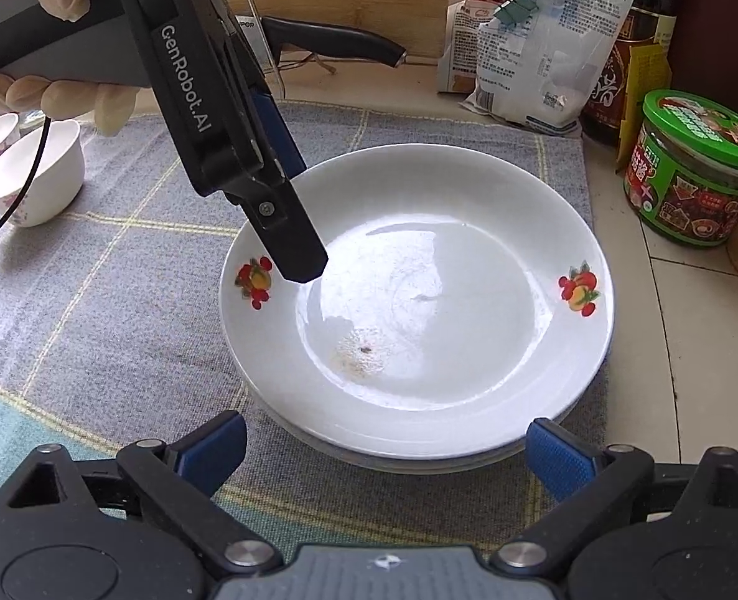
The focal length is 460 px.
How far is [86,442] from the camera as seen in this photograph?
8.12 inches

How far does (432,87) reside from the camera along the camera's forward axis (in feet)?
1.350

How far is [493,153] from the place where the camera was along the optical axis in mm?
333

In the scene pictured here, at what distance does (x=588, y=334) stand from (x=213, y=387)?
0.591ft

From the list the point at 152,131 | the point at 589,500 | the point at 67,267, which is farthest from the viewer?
the point at 152,131

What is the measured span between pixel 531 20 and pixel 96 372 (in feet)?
1.274

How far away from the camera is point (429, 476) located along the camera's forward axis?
7.47 inches

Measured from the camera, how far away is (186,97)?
111 mm

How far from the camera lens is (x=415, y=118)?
36.7cm

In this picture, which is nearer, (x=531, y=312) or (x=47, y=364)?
(x=531, y=312)

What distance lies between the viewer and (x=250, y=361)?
182 mm

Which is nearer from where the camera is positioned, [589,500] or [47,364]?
[589,500]

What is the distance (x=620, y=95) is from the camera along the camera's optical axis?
0.999ft

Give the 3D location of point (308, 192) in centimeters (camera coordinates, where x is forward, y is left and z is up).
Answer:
(24.9, 3.3, 5.9)

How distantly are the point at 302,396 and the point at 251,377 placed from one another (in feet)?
0.074

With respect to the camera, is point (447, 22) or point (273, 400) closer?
point (273, 400)

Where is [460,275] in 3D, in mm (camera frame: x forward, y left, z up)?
(235, -47, 13)

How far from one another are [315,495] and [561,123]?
0.315m

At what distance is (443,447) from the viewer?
5.89 inches

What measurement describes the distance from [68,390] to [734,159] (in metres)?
0.419

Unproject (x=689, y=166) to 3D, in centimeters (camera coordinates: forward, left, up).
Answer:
(22.9, -19.8, 8.5)

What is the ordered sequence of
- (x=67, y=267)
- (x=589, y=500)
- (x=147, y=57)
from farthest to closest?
(x=67, y=267) → (x=147, y=57) → (x=589, y=500)

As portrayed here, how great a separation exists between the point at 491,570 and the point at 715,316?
27.2cm
